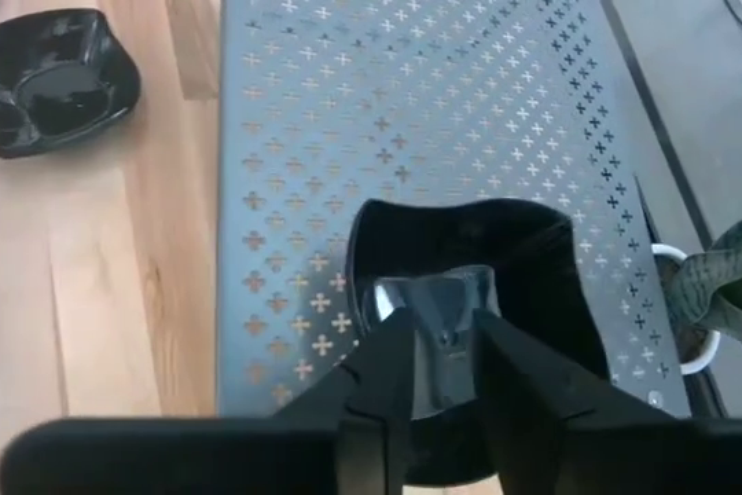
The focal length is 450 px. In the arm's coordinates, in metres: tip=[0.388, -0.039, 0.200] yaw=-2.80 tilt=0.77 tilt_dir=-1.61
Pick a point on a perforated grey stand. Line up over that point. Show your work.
Perforated grey stand: pixel (419, 102)
Spot straight below the gripper: (366, 355)
Error right in the picture ≈ 0.021 m
Error up in the picture ≈ 0.118 m
Picture right, in the arm's axes = (cos(yaw), sin(yaw)) = (cos(-2.80), sin(-2.80)) = (-0.942, -0.335)
Picture up, in the arm's axes = (-sin(yaw), cos(yaw)) = (0.335, -0.942)
Move = error right × picture right + error up × picture up = 0.021 × (-0.942, -0.335) + 0.118 × (0.335, -0.942) = (0.020, -0.118) m
Goal = tip + move = (0.388, -0.039) + (0.020, -0.118) = (0.408, -0.157) m
Length of the move = √(0.020² + (-0.118)²) = 0.120 m
Lined up before moving (within 0.02 m)? 0.120 ≥ 0.02, so no
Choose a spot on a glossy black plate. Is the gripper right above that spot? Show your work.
Glossy black plate: pixel (50, 76)
Spot straight below the gripper: (366, 355)
Error right in the picture ≈ -0.173 m
Error up in the picture ≈ 0.169 m
Picture right, in the arm's axes = (cos(yaw), sin(yaw)) = (cos(-2.80), sin(-2.80)) = (-0.942, -0.335)
Picture up, in the arm's axes = (-sin(yaw), cos(yaw)) = (0.335, -0.942)
Move = error right × picture right + error up × picture up = -0.173 × (-0.942, -0.335) + 0.169 × (0.335, -0.942) = (0.220, -0.101) m
Goal = tip + move = (0.388, -0.039) + (0.220, -0.101) = (0.608, -0.140) m
Length of the move = √(0.220² + (-0.101)²) = 0.242 m
Lined up (within 0.02 m)? 0.242 ≥ 0.02, so no
